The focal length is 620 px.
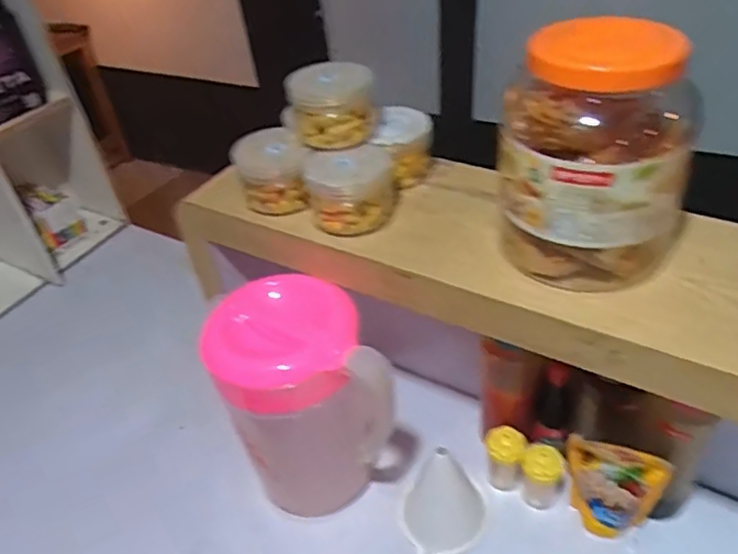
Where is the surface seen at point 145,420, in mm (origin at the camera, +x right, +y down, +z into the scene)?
(-313, 201, 889)

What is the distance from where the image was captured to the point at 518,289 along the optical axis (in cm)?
55.5

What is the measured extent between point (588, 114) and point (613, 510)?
1.382ft

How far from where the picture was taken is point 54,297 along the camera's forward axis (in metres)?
1.10

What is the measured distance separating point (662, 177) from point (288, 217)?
0.38m

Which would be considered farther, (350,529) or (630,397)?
(350,529)

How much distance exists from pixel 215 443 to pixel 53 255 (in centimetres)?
52.1

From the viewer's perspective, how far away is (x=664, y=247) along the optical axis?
56.5 centimetres

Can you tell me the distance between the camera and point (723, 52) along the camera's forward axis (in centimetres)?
168.9

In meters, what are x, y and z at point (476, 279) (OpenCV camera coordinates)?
(0.100, 0.003, 0.574)

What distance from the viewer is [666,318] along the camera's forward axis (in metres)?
0.51

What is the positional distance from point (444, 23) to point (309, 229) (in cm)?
155.9

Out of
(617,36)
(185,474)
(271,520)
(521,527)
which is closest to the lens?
(617,36)

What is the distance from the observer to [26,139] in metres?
1.03

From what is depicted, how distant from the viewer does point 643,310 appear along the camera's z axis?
515 millimetres

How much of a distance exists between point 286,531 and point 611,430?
405 mm

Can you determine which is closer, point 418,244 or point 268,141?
point 418,244

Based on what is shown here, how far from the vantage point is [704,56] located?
67.42 inches

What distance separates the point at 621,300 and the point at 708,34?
1514 millimetres

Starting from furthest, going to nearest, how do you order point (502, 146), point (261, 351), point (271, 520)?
point (271, 520), point (261, 351), point (502, 146)

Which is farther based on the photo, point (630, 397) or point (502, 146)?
point (630, 397)

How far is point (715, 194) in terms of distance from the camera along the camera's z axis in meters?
1.72

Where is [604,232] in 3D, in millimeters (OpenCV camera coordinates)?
(187, -35, 484)
